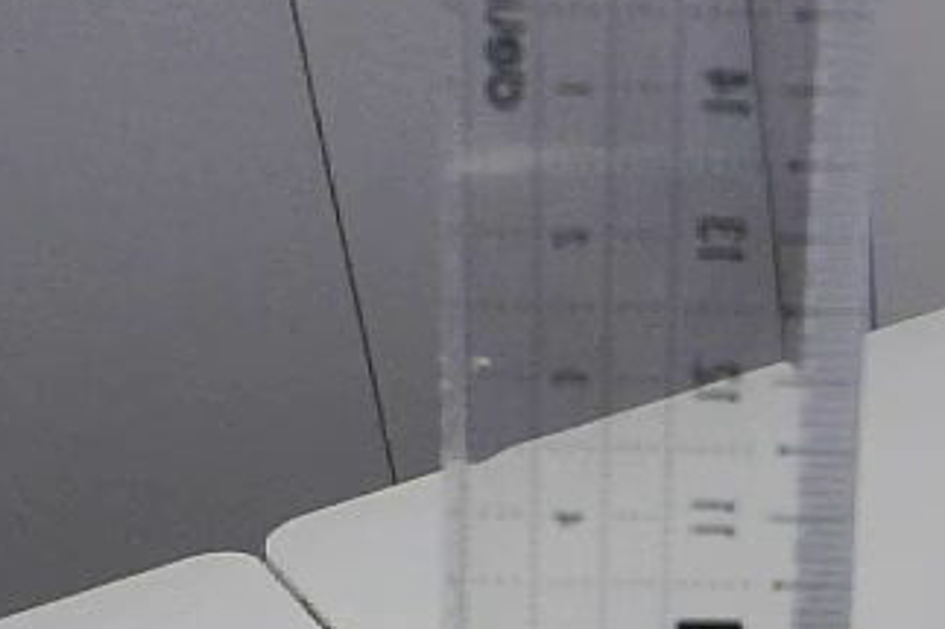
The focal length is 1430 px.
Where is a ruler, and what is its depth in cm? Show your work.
Pixel: (662, 39)
Edges: (448, 560), (848, 571)
Size in pixels = sqrt((848 - 448)^2 + (571 - 560)^2) = 400 px
Physical size: about 3.0 cm
Distance = focal length * physical size / size in pixels = 1430 * 3.0 / 400 = 10.7 cm
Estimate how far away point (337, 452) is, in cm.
108.2
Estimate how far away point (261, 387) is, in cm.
103.3
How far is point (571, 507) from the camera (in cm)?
10.7
